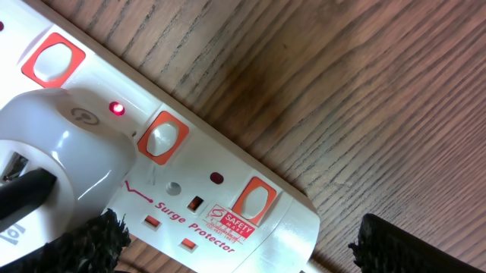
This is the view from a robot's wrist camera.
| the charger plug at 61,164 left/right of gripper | left |
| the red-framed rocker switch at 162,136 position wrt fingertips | 0.036m left, 0.023m up, 0.031m forward |
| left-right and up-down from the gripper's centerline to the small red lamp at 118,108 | 0.055m left, 0.036m up |
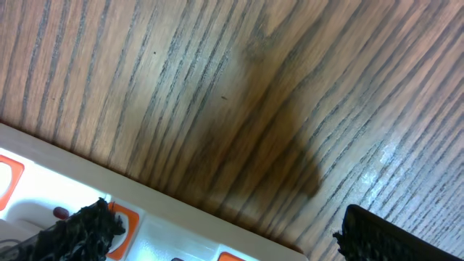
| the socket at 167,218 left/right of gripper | left |
